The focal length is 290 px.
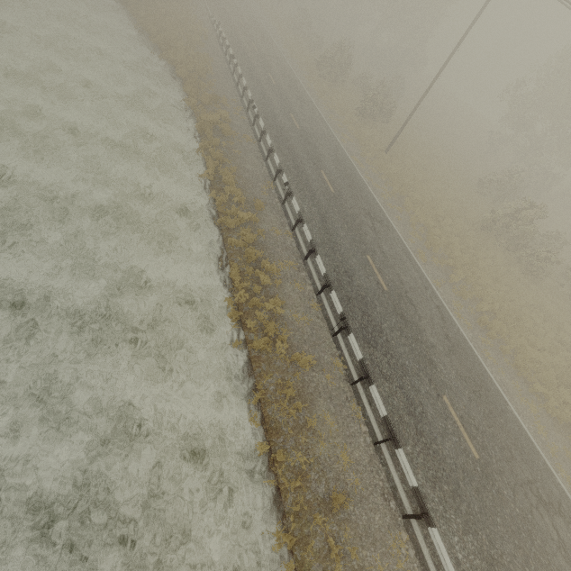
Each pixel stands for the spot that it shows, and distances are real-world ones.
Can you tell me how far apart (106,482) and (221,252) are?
868 centimetres

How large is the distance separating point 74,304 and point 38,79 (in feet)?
50.7

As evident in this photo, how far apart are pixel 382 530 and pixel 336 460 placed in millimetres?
2124

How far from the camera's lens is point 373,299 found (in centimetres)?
1352

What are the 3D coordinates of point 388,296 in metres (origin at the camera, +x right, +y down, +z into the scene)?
(5.00, 0.54, 13.98)

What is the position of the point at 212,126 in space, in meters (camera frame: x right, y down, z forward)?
(-4.59, -9.96, 18.05)

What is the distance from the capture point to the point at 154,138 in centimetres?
1652

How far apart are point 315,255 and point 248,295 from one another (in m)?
3.91

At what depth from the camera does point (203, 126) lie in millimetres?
17655

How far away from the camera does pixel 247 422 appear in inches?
364

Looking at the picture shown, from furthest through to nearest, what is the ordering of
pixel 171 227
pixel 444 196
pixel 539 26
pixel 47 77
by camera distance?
pixel 539 26 > pixel 444 196 > pixel 47 77 > pixel 171 227

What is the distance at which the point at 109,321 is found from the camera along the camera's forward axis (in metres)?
9.79

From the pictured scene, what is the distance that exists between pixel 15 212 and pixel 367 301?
14.7m

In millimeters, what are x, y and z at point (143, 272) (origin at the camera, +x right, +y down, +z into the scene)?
(-5562, -514, 11305)

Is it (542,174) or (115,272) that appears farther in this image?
(542,174)

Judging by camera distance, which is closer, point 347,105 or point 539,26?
point 347,105

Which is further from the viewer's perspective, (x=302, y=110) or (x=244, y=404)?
(x=302, y=110)

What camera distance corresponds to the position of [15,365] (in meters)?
8.23

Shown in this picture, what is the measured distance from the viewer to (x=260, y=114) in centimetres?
2120

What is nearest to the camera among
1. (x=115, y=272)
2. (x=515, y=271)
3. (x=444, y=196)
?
(x=115, y=272)

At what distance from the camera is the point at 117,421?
27.1ft
